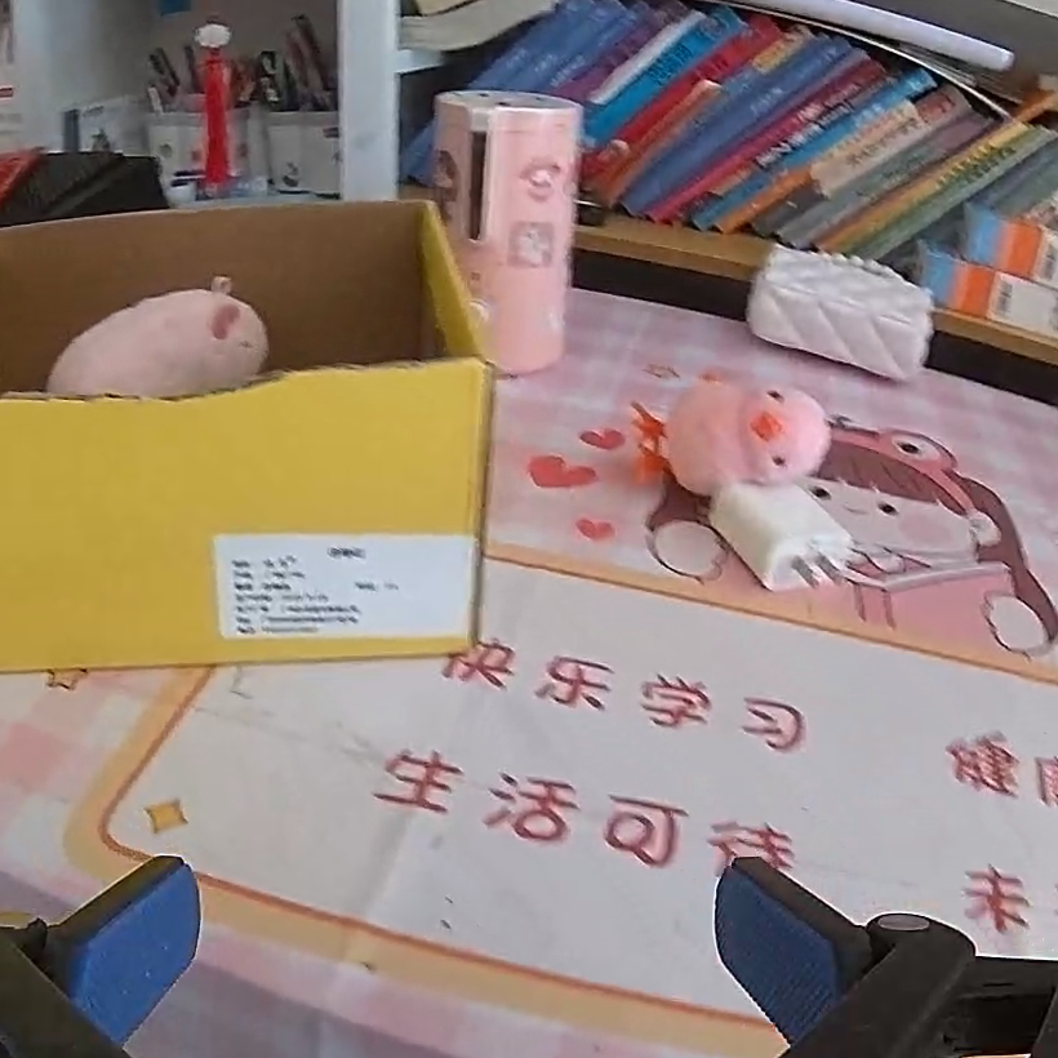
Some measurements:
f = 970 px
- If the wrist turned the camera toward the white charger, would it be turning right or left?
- Right
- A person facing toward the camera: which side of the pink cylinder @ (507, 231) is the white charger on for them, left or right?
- Left
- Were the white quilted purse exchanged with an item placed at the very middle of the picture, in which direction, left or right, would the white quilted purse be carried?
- Left
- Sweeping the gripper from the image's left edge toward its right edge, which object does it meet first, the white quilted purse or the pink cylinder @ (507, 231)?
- The pink cylinder
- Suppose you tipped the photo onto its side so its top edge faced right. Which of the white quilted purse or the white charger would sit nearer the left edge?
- The white charger
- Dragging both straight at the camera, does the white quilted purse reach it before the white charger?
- No
